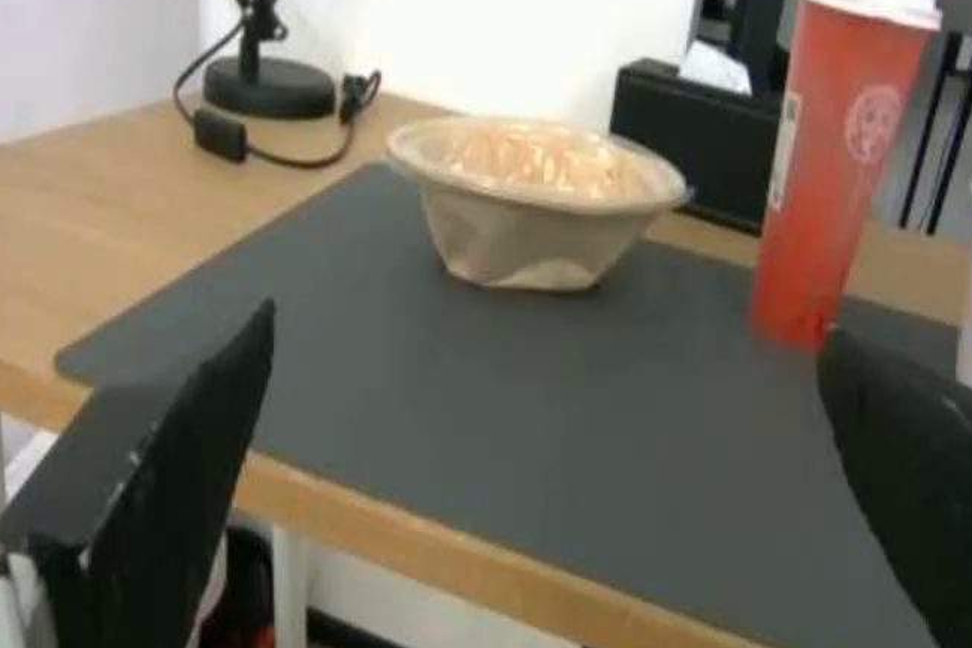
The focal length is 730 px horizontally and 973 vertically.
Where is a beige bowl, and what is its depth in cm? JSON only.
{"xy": [536, 204], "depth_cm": 44.1}
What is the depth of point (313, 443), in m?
0.336
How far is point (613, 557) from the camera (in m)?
0.305
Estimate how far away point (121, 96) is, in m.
1.041
